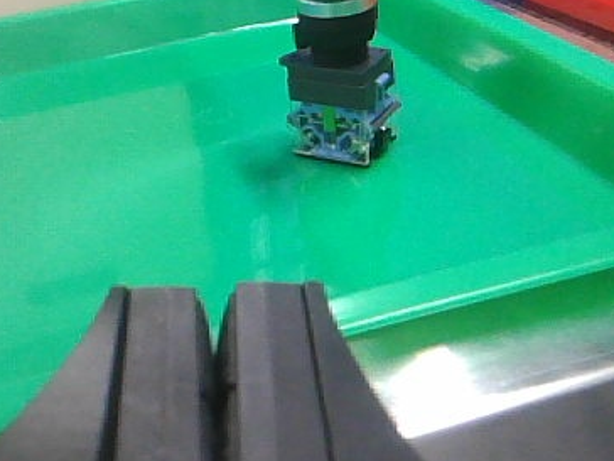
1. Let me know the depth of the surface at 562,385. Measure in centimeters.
19.8 cm
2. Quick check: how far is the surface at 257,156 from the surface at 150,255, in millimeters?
74 mm
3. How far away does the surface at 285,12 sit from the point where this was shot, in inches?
18.7 in
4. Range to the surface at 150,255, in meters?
0.280 m
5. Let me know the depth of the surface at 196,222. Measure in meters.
0.297 m
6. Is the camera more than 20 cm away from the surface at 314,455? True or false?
False
